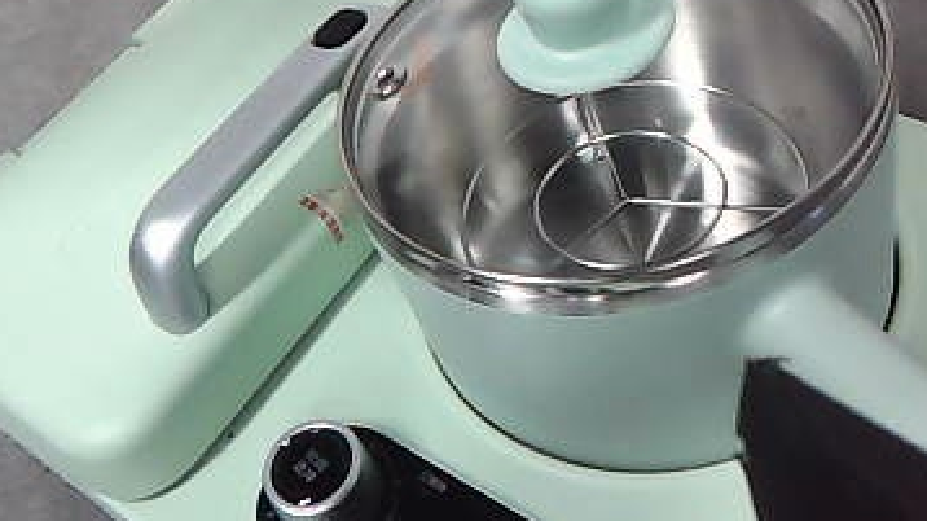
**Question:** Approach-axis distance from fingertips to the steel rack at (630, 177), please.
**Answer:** The steel rack at (630, 177): 0.216 meters.

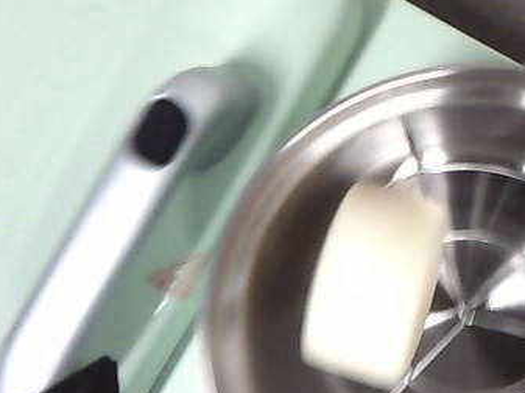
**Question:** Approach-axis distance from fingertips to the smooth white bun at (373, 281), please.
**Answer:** The smooth white bun at (373, 281): 0.077 meters.

